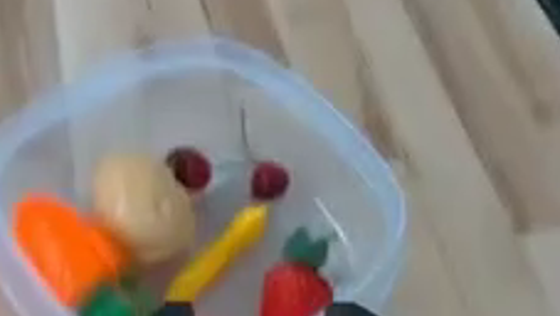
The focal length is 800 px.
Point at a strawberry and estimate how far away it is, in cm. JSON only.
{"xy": [297, 292], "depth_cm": 35.0}
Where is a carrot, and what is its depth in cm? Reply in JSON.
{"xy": [77, 257], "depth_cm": 33.4}
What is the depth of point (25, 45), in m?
0.473
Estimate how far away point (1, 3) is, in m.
0.495
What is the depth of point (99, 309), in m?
0.322
